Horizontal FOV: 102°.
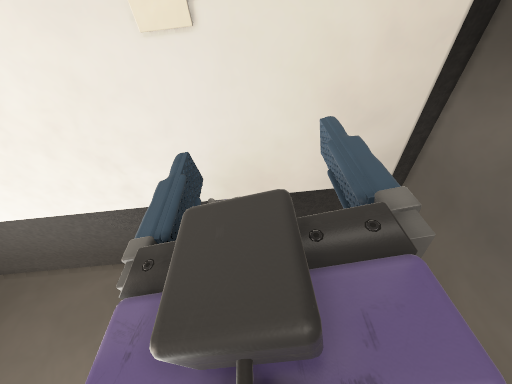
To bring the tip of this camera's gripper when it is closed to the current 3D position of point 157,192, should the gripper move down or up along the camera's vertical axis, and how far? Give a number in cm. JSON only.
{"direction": "down", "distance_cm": 3.0}

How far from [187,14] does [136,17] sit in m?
0.063

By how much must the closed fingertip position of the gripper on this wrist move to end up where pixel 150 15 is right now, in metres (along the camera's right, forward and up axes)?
(-0.130, 0.102, 0.188)

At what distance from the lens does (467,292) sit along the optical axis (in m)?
1.102

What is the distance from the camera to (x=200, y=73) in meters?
0.306

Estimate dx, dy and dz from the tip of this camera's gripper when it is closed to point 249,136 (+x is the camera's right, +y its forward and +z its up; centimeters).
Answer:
(-1.2, 22.5, 7.2)

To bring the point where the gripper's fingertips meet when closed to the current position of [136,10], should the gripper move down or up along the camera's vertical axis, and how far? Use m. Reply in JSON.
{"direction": "up", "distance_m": 0.191}

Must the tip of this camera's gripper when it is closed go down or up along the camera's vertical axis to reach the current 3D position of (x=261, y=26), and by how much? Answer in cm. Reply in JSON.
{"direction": "up", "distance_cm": 18.7}

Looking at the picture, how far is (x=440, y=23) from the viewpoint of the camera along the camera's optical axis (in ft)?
0.915

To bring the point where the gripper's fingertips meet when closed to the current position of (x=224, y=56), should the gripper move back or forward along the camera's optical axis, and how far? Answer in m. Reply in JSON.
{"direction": "forward", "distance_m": 0.138}

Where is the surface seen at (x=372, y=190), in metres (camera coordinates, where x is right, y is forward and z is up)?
(0.049, 0.088, 0.001)

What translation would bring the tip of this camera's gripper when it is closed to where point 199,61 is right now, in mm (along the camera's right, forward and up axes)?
(-80, 141, 156)

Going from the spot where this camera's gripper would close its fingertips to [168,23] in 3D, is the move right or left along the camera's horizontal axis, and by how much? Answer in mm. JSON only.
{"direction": "left", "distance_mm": 111}

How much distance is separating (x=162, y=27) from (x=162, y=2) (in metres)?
0.025

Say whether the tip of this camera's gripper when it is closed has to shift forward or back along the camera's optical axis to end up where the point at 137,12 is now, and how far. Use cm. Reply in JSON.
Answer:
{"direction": "forward", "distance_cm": 9.9}

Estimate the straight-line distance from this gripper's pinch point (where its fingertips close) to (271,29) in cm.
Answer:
22.1

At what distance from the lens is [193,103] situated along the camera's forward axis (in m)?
0.336

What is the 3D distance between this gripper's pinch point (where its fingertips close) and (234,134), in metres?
0.236

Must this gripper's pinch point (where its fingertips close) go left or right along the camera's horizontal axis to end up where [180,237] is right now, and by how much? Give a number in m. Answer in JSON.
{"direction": "left", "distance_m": 0.019}

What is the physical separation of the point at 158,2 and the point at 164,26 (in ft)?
0.074
